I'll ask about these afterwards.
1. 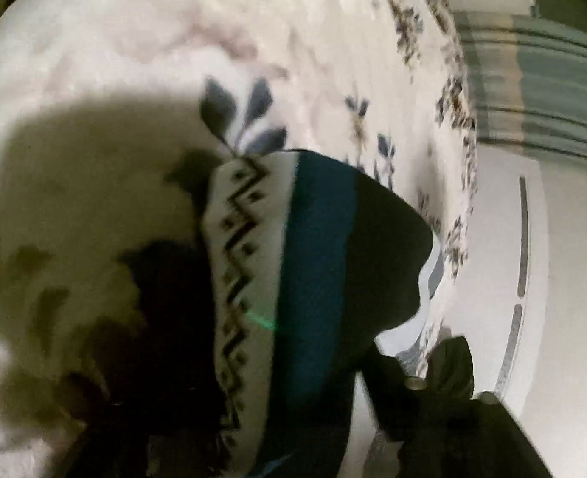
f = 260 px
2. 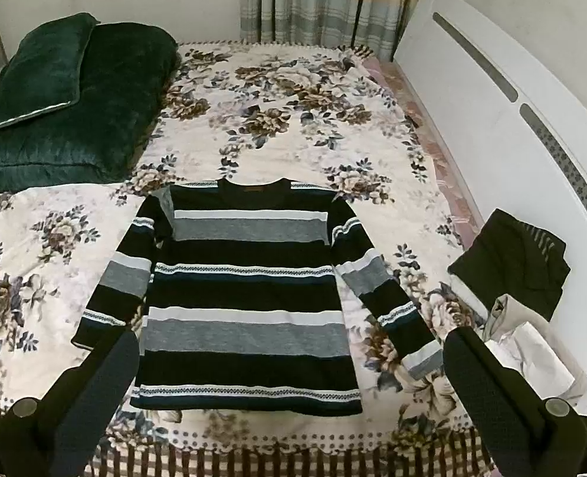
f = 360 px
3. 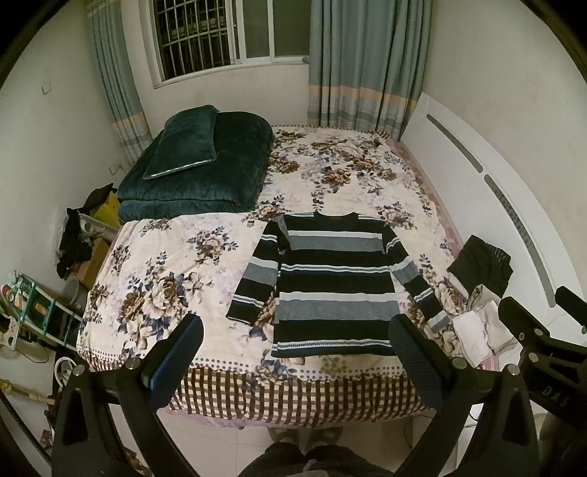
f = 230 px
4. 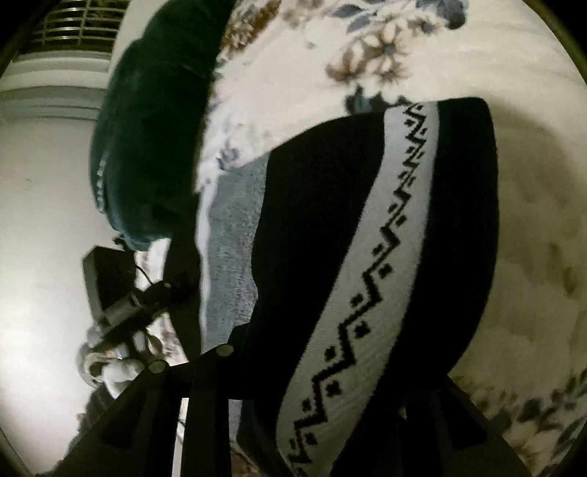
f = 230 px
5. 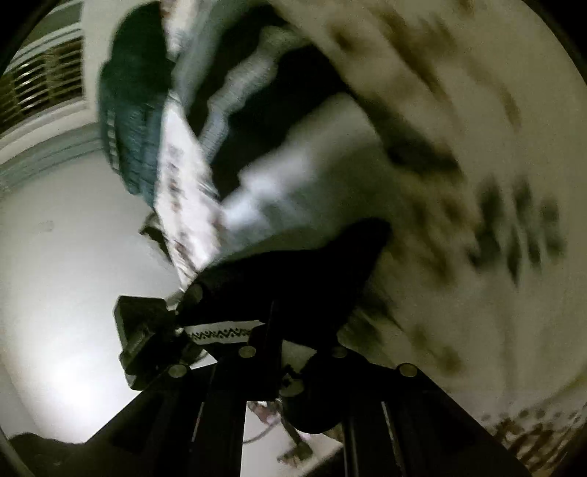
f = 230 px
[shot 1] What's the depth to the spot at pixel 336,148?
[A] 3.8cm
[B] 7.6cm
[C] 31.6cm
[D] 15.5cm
[D] 15.5cm
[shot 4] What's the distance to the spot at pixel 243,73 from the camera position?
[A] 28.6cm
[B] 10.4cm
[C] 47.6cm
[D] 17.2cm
[A] 28.6cm
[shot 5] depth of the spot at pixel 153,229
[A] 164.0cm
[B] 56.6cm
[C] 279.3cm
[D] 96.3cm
[A] 164.0cm
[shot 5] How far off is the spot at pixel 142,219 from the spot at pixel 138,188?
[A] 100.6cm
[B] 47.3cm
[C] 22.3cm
[A] 100.6cm
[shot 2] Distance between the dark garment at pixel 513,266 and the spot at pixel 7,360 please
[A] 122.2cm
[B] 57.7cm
[A] 122.2cm
